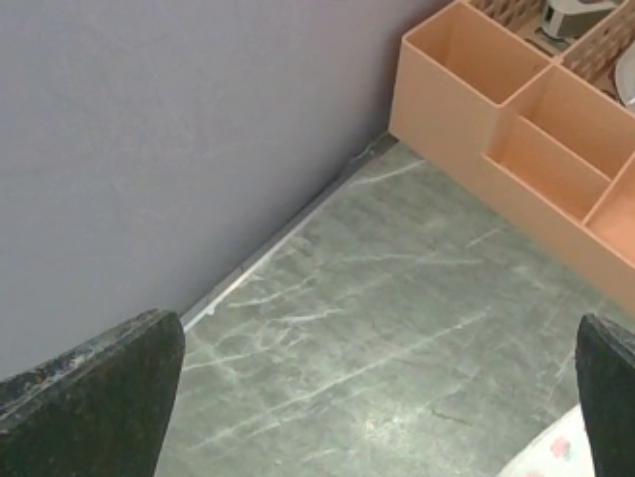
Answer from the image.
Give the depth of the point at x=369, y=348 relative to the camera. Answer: 46.2 cm
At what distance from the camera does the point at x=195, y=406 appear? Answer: 43.9 cm
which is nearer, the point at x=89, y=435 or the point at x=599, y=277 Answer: The point at x=89, y=435
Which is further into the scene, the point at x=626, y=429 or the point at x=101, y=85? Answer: The point at x=101, y=85
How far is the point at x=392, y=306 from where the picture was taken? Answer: 47.9 cm
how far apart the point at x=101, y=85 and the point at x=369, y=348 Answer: 22.4 cm
